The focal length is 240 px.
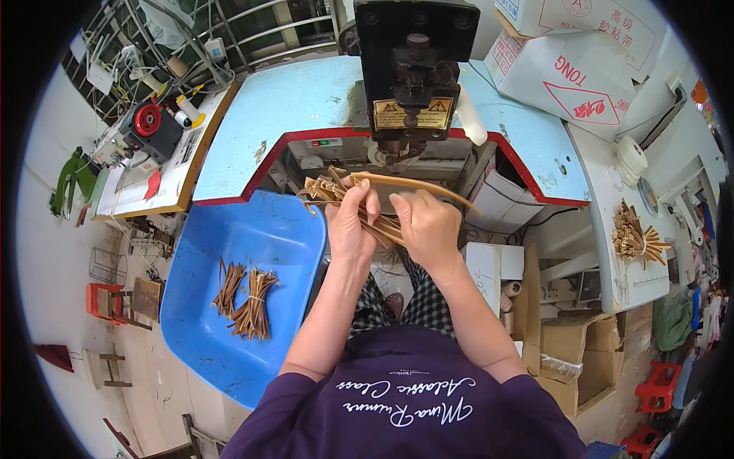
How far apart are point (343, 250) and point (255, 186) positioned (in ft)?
1.060

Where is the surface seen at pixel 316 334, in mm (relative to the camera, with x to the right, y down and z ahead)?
(-86, 143, 307)

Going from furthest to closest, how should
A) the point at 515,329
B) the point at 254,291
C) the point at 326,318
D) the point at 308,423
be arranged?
1. the point at 515,329
2. the point at 254,291
3. the point at 326,318
4. the point at 308,423

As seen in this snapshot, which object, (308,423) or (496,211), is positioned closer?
(308,423)

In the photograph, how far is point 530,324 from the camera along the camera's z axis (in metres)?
0.686

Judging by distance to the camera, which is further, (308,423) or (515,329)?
(515,329)

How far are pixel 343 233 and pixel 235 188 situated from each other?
13.11 inches

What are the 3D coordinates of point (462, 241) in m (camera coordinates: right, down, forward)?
(0.397, 0.028, 1.040)

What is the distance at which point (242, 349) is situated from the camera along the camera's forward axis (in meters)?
0.607

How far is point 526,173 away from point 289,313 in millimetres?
735

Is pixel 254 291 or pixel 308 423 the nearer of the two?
pixel 308 423

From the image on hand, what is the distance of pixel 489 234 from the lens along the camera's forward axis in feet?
3.468

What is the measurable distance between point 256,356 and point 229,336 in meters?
0.132

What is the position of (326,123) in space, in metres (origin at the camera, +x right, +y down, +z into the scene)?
(-0.114, -0.253, 0.481)

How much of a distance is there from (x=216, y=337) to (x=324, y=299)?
0.617 meters

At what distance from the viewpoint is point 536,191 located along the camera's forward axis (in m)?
0.418

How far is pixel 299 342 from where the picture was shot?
12.59 inches

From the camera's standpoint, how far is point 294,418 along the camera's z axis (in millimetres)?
179

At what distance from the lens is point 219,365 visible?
1.647ft

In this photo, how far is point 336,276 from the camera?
0.299 meters

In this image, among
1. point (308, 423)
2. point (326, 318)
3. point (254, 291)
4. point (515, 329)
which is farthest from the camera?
point (515, 329)

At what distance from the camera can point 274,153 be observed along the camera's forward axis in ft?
1.586

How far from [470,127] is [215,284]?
0.865 m
